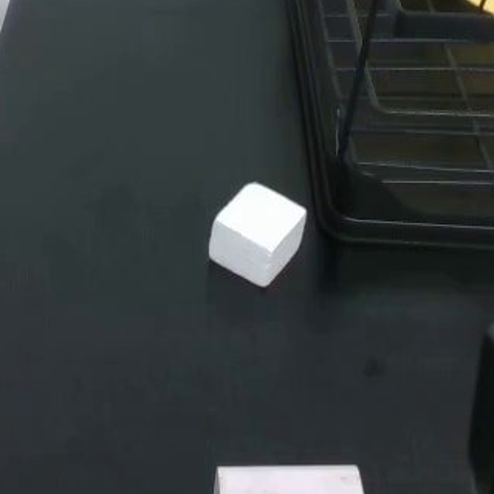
**Edge to edge, how wide is the white cube? Give it in cm.**
4.5 cm

**Estimate depth: the white cube. Give it in cm.**
45.5 cm

